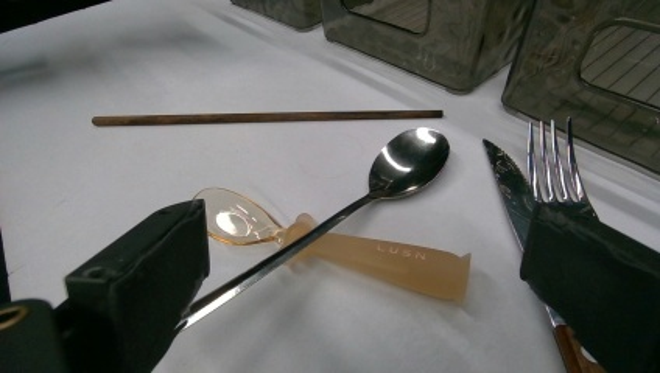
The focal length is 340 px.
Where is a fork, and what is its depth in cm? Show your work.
Position in the image: (559, 190)
Endpoints: (530, 179), (577, 166)
Span in the image = sqrt((577 - 530)^2 + (179 - 166)^2) = 49 px
Real span ≈ 2.4 cm
Depth = focal length * real span / span in the image = 340 * 2.4 / 49 = 16.7 cm
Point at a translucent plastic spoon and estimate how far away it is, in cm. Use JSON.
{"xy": [425, 269], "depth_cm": 13.1}
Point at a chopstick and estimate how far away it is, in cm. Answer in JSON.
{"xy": [217, 118], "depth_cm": 23.7}
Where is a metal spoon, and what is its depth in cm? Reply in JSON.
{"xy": [411, 159], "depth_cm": 17.7}
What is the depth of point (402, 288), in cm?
13.9
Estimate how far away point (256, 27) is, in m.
0.343
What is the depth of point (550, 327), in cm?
12.3
